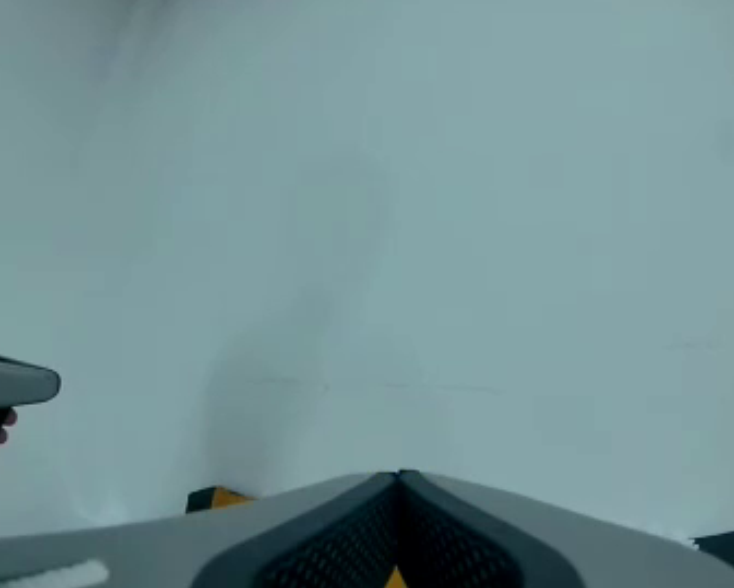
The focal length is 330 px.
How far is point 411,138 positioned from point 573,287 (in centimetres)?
41.2

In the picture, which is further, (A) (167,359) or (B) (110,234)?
(B) (110,234)

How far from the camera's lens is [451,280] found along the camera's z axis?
1.874 feet

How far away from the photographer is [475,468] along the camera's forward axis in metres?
0.520

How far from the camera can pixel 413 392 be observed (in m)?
0.577

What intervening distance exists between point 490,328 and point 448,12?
70.6cm

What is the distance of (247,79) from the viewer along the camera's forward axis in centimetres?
79.9

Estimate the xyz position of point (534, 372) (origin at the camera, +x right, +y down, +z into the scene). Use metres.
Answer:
(0.281, 0.132, 0.504)

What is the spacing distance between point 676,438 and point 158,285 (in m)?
1.225

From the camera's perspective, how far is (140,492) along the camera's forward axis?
833mm

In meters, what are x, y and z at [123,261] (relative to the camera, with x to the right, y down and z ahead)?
(-0.760, -0.110, 0.925)

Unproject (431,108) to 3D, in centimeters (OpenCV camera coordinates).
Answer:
(12.2, -37.3, 60.9)

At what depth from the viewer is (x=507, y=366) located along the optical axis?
0.522 metres

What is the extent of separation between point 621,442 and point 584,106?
618 mm

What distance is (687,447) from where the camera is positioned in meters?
0.384

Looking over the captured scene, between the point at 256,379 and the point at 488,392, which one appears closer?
the point at 488,392

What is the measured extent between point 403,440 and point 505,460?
19.0cm

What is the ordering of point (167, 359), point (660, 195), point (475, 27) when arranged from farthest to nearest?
point (167, 359) > point (475, 27) > point (660, 195)

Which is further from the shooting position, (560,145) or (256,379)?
(256,379)

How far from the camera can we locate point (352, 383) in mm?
622

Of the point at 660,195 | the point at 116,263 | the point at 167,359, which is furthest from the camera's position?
the point at 116,263

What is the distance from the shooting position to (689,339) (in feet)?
1.335

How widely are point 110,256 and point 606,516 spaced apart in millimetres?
1467
